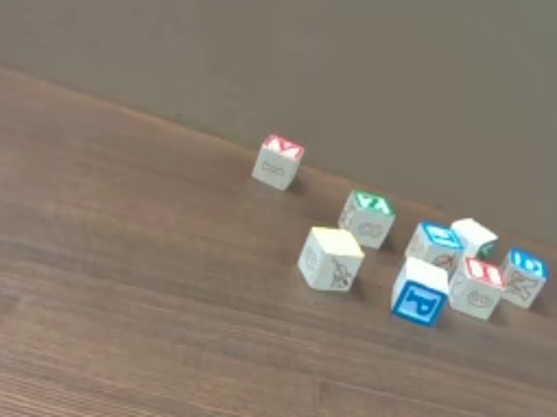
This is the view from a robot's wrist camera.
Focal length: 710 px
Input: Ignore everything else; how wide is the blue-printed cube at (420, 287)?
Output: 4 cm
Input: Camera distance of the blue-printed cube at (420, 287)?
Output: 47 cm
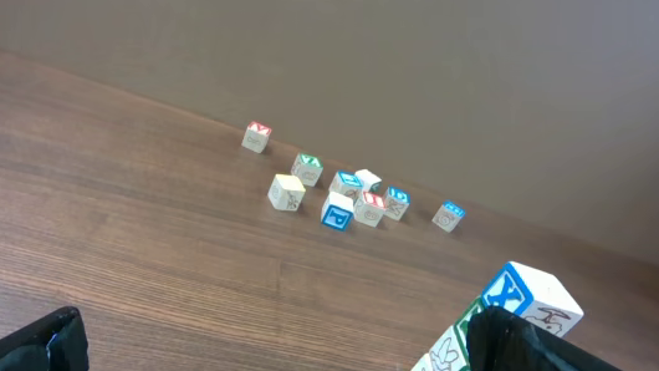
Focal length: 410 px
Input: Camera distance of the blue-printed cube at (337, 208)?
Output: 47 cm
